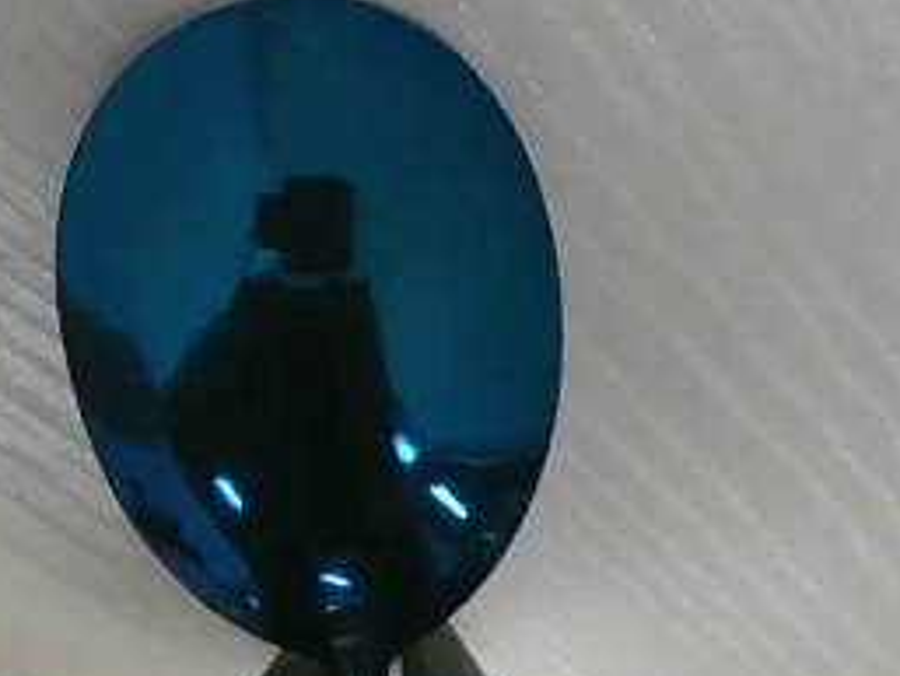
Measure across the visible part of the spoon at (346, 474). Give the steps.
Real size ~ 3.8 cm
Edges: (106, 474), (537, 474)
Apparent size = 537 - 106 = 431 px
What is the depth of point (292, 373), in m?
0.115
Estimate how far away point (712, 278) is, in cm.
12.0
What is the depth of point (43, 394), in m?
0.123
